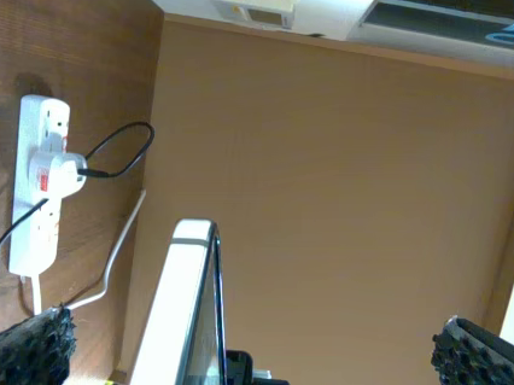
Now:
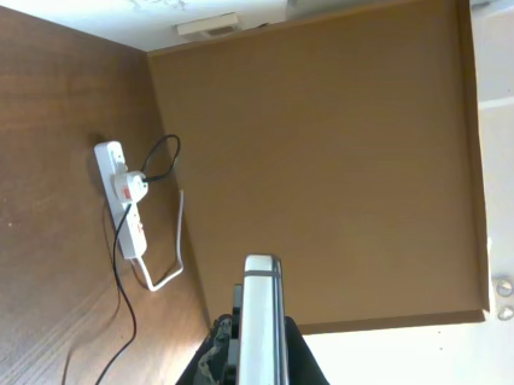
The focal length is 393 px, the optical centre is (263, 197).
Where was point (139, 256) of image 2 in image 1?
[34, 274]
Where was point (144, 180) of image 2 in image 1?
[81, 171]
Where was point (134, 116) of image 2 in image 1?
[113, 79]
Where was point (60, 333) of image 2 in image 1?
out of view
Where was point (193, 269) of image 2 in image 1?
[121, 295]
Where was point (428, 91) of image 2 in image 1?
[479, 187]
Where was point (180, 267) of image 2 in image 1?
[102, 289]
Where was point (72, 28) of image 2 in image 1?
out of view
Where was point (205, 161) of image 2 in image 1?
[186, 168]
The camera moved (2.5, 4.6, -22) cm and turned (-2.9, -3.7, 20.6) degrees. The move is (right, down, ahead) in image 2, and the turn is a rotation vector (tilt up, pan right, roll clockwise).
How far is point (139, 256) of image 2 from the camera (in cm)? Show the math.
In image 1: (34, 274)
Lens distortion: small
Without the rotation = (34, 274) rotated by (2.9, 3.7, -20.6) degrees = (105, 319)
Disparity in y = 319 - 256 = 63 px
Pixels from centre = 319 - 197 = 122 px
Depth = (focal length * move down - pixels from centre * move ahead) / disparity = (393 * 4.6 - 122 * (-22)) / 63 = (1807.8 - (-2684)) / 63 = 4491.8 / 63 = 71.3 cm
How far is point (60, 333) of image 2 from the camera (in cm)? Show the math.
In image 1: out of view, so can't triangulate
Estimated depth: about 48.5 cm
